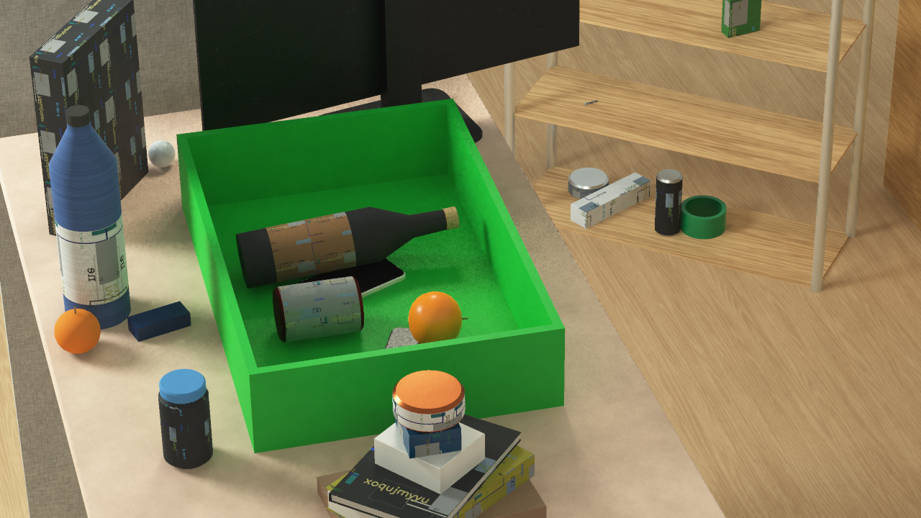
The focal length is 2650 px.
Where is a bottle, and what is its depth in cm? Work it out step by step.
Location: (89, 222)
Opposite edges: (54, 220), (122, 213)
Span in pixels = sqrt((122 - 54)^2 + (220 - 213)^2) = 68 px
Real span ≈ 8.7 cm
Depth = focal length * real span / span in pixels = 2650 * 8.7 / 68 = 339.0 cm
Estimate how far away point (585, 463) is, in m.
3.28
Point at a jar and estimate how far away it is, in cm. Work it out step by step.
Location: (185, 419)
Opposite edges: (181, 369), (189, 468)
Span in pixels = sqrt((189 - 181)^2 + (468 - 369)^2) = 99 px
Real span ≈ 12.5 cm
Depth = focal length * real span / span in pixels = 2650 * 12.5 / 99 = 334.6 cm
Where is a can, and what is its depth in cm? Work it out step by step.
Location: (318, 309)
Opposite edges: (274, 315), (362, 303)
Span in pixels = sqrt((362 - 274)^2 + (315 - 303)^2) = 89 px
Real span ≈ 11.7 cm
Depth = focal length * real span / span in pixels = 2650 * 11.7 / 89 = 348.4 cm
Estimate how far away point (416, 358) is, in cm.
328.5
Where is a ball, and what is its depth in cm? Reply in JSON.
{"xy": [161, 153], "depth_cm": 385.9}
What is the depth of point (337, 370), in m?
3.27
